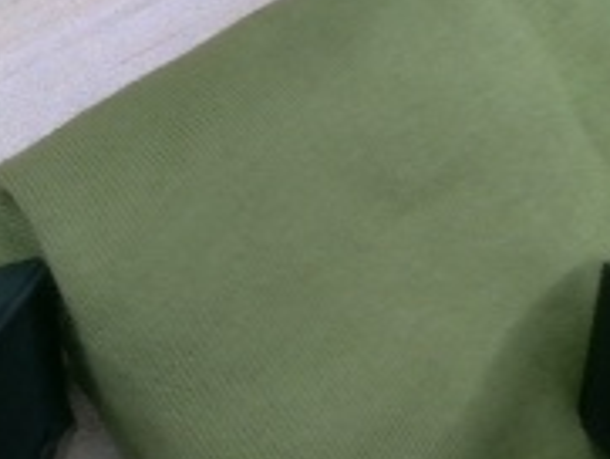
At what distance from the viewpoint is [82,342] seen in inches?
3.03

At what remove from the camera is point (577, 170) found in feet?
0.331

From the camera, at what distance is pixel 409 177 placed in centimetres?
9.0

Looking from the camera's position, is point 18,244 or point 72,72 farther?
point 72,72

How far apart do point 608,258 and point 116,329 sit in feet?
0.210

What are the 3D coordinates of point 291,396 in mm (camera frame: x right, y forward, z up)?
(-2, 76, -18)

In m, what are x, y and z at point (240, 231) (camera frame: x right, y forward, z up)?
(-0.007, 0.081, 0.000)

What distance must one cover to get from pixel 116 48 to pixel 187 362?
6.8cm

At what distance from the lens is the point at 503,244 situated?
9.2 cm

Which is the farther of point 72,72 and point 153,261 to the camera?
point 72,72

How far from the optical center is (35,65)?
0.390 feet

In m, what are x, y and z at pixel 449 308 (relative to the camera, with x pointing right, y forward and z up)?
(0.017, 0.086, -0.009)

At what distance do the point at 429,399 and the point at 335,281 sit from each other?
0.054 ft

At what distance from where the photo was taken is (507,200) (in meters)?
0.094

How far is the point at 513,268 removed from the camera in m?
0.091

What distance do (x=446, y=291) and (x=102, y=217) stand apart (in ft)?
0.132

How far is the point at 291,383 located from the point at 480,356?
0.023m

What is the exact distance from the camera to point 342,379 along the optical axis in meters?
0.078

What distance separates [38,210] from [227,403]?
29mm

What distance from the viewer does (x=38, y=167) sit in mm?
79
